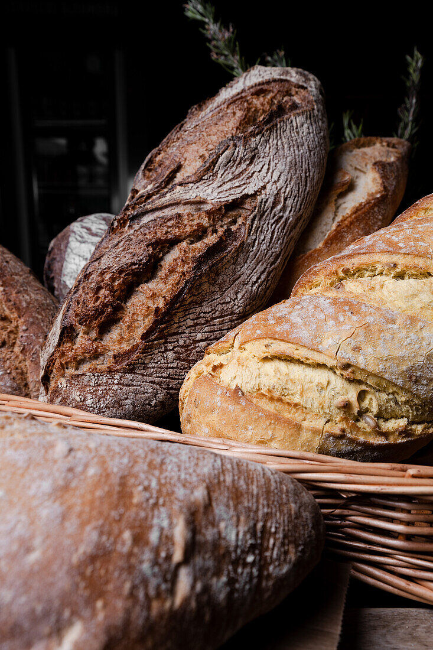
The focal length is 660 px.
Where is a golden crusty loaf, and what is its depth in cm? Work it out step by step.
Location: (192, 245)
Opposite edges: (80, 406), (311, 76)
Size in pixels = sqrt((311 - 80)^2 + (406 - 76)^2) = 403 px
Actual size ≈ 26.5 cm
Depth = focal length * actual size / size in pixels = 660 * 26.5 / 403 = 43.4 cm
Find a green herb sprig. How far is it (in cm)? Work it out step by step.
Location: (410, 99)
Opposite edges: (413, 146), (415, 46)
Size in pixels = sqrt((415 - 413)^2 + (146 - 46)^2) = 100 px
Actual size ≈ 8.7 cm
Depth = focal length * actual size / size in pixels = 660 * 8.7 / 100 = 57.4 cm
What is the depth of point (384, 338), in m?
0.35
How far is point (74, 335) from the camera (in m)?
0.42
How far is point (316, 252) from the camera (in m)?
0.47
